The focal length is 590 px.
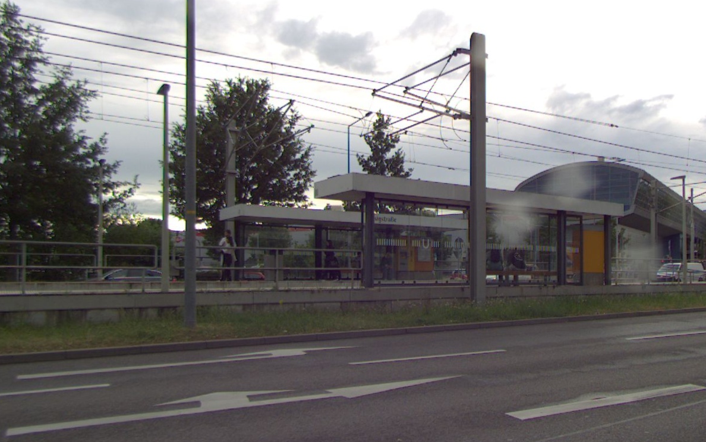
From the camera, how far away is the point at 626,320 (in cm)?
1311

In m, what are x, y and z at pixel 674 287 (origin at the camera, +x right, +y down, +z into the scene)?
(12.10, 2.37, 20.96)

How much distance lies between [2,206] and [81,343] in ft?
81.7

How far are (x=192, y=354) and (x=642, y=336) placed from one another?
8182mm

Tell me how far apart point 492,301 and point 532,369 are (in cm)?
648

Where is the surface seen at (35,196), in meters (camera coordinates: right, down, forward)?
(-17.86, -1.29, 35.15)

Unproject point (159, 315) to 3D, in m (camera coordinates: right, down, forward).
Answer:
(-3.60, 1.71, 11.25)

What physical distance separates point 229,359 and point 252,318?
2.48 meters

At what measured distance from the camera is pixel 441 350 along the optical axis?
8990 mm

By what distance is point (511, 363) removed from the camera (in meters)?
7.86

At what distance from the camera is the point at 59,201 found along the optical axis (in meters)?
32.1

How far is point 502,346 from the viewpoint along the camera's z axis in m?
9.54

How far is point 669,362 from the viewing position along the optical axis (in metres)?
7.96

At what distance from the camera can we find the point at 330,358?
27.5 ft

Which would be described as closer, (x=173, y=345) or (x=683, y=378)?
(x=683, y=378)

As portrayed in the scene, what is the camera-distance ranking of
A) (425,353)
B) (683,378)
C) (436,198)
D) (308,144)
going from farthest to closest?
1. (308,144)
2. (436,198)
3. (425,353)
4. (683,378)

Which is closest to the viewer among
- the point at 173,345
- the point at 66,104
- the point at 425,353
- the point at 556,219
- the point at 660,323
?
the point at 425,353

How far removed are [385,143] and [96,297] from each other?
3357 cm

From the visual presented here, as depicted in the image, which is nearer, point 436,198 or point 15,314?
point 15,314

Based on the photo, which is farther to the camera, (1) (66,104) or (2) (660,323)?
(1) (66,104)

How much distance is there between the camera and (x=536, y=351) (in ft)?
29.2

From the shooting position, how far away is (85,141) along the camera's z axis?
116ft

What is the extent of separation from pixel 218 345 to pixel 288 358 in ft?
5.86
